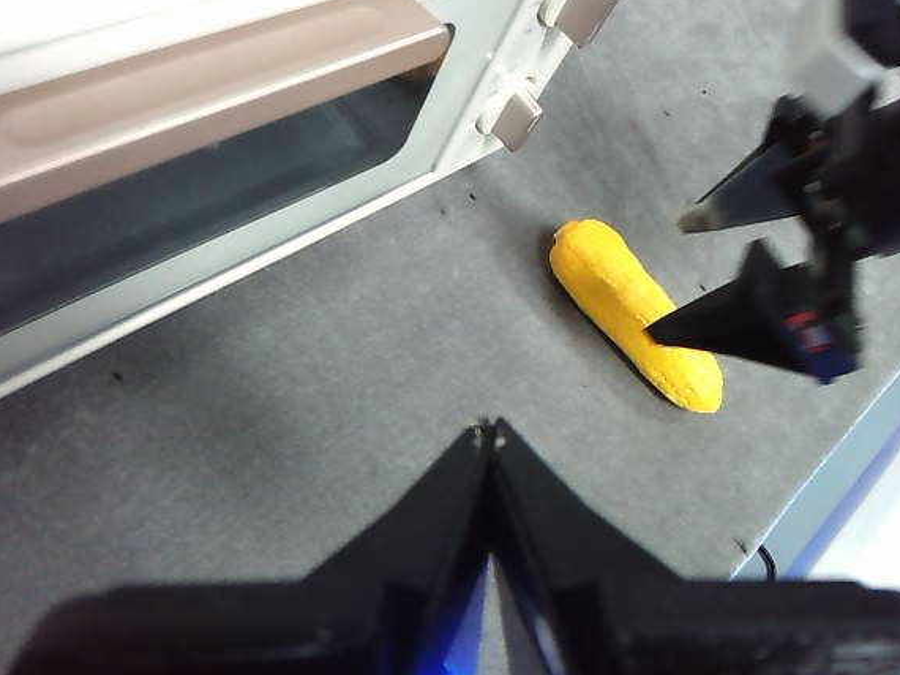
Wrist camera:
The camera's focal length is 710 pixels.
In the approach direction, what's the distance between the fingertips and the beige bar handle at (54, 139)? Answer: 1.9in
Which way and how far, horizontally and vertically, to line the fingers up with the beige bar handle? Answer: 3.6in to the left and 1.9in up
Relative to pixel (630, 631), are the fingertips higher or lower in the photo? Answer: higher
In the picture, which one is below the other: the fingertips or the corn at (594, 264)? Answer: the fingertips
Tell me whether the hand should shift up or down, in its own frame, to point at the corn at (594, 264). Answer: down
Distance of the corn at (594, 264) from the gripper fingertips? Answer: 11.3in
